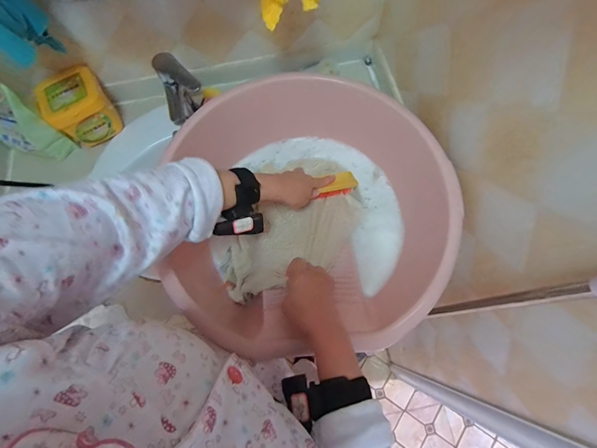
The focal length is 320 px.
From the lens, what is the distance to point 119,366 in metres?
0.229

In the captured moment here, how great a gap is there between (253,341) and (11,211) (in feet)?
0.987

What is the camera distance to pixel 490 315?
529mm

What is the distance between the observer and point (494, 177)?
0.443 m

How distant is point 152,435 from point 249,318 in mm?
348

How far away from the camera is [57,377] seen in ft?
0.658

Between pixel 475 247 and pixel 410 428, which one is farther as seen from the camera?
pixel 410 428

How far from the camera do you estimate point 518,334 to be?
473mm

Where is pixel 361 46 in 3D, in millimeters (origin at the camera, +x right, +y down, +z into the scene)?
(153, -428, 763)

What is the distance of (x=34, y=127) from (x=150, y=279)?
1.279 feet

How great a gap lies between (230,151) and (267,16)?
23.8cm

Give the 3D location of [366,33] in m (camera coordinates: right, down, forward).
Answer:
(0.160, -0.444, 0.737)

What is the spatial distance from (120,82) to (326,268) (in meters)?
0.650

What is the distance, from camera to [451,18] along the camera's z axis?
464 mm

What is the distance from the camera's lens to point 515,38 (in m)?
0.359

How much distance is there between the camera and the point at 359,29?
2.360 ft

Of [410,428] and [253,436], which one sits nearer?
[253,436]

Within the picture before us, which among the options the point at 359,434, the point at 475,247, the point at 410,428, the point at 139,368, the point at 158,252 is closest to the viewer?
the point at 139,368

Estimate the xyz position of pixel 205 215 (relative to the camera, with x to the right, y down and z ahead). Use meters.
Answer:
(-0.111, -0.011, 0.377)

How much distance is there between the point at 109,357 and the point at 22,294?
0.073 m

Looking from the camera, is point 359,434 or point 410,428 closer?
point 359,434

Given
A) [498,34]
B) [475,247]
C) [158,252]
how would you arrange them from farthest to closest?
[475,247], [498,34], [158,252]

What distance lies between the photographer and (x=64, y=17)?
565 mm
